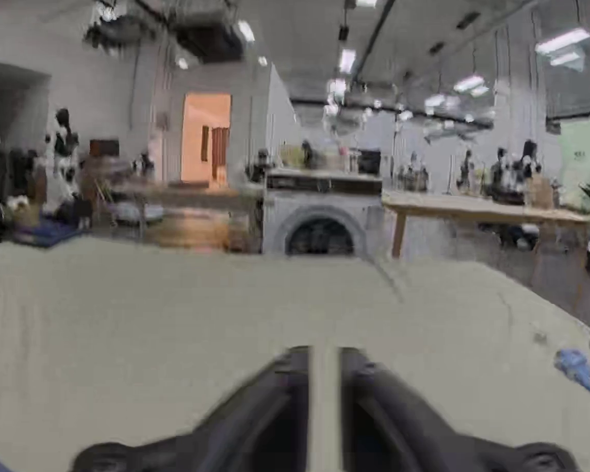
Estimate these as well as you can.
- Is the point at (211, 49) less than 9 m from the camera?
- Yes
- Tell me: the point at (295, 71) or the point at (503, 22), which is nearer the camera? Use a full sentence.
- Comparing how far the point at (295, 71) and the point at (503, 22) are from the camera, the nearer is the point at (503, 22).
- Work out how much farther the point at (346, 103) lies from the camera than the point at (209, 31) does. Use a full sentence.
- In this image, the point at (346, 103) is behind the point at (209, 31) by roughly 3.81 m.
